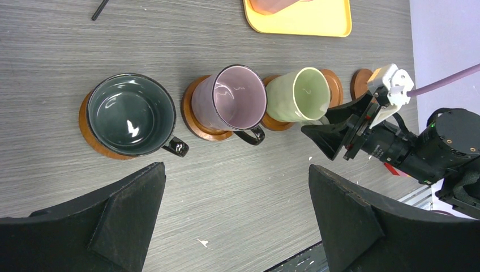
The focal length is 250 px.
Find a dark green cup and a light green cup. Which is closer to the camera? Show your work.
Dark green cup: at (131, 107), depth: about 33.3 cm
Light green cup: at (300, 92), depth: about 44.6 cm
Depths: 33.3 < 44.6
Closer: dark green cup
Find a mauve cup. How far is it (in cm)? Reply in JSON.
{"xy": [228, 98], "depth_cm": 41.2}
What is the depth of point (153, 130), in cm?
33.9
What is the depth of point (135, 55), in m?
0.35
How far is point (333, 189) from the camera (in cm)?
10.8
